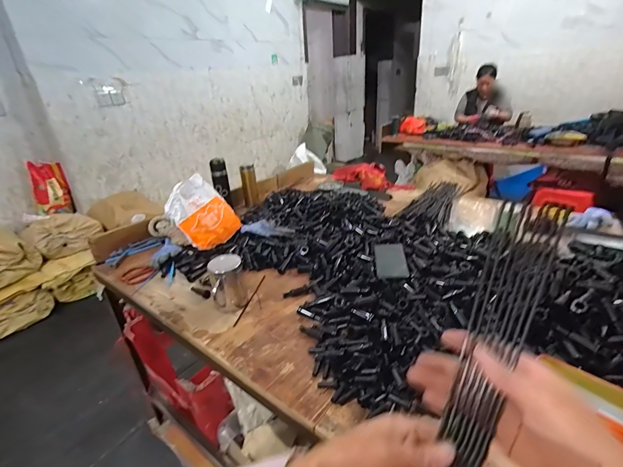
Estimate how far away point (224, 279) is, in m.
0.771
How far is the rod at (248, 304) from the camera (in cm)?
85.5
